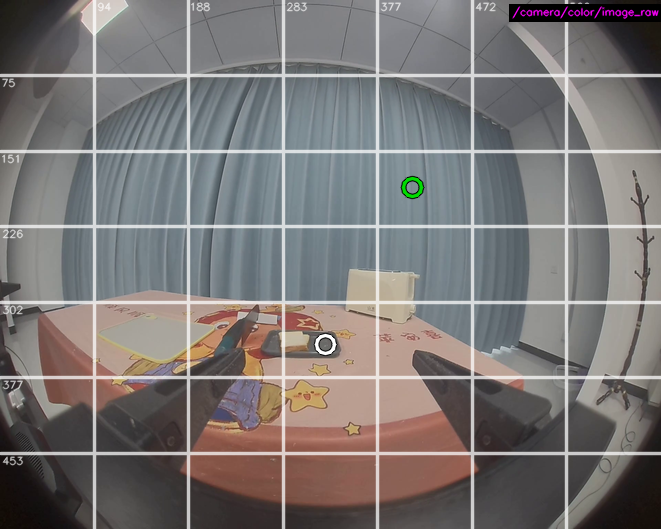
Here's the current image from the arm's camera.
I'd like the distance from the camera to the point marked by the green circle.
1271 mm

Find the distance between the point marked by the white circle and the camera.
371 mm

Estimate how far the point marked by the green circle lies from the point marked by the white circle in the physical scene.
1365 mm

